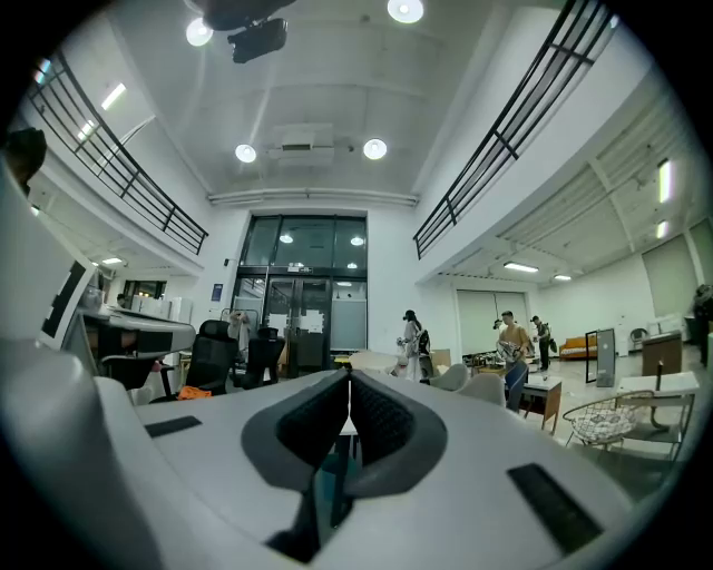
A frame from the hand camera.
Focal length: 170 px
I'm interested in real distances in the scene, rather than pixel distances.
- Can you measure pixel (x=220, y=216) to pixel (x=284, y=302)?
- 340 centimeters
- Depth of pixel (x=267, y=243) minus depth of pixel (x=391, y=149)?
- 86 centimeters
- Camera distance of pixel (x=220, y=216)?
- 404 centimeters
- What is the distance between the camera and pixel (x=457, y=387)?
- 126 centimeters
